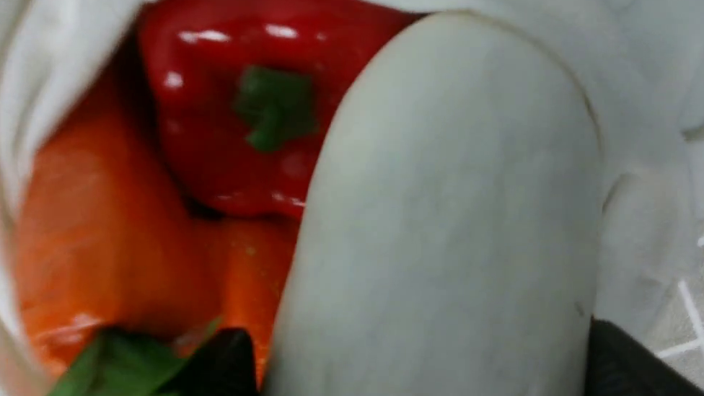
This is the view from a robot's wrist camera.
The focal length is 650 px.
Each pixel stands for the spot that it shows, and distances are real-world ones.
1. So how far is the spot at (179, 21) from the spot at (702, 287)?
Approx. 232 mm.
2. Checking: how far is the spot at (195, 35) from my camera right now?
Approx. 161 mm.
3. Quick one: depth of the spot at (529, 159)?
Approx. 109 mm.
